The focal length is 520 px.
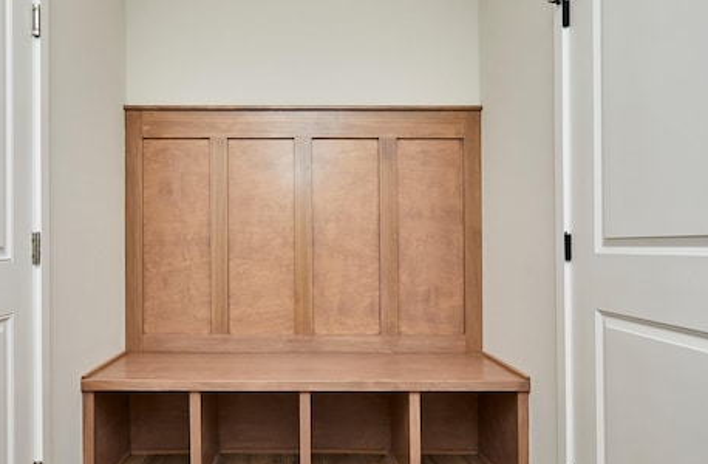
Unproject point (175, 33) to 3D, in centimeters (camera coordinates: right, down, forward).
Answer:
(-92, -102, 266)

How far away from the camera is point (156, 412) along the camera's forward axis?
2.59m

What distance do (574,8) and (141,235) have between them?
2.12m

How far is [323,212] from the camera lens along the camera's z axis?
8.94 feet

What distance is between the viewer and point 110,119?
7.90 feet

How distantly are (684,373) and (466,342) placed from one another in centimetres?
140

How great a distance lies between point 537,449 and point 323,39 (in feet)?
7.00

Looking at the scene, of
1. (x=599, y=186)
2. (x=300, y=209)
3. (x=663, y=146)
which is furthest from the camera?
(x=300, y=209)

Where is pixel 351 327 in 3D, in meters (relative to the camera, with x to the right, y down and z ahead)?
(-0.02, 0.49, 2.71)

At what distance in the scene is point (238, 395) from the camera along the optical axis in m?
2.63

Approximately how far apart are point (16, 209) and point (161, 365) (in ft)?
3.37

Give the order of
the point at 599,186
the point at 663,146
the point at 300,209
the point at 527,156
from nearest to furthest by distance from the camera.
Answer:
the point at 663,146, the point at 599,186, the point at 527,156, the point at 300,209

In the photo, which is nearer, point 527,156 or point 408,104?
point 527,156

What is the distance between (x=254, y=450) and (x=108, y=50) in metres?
2.08

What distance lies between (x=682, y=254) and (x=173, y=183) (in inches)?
85.6

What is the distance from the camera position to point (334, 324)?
106 inches

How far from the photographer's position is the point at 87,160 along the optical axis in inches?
83.9

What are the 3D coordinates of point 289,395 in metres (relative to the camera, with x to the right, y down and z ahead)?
(-0.33, 0.84, 2.66)

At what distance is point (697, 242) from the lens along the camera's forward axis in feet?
4.46

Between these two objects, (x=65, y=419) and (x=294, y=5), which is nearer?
(x=65, y=419)

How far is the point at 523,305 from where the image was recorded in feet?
7.37

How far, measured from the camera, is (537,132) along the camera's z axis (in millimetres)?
2130

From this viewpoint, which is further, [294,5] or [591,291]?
[294,5]
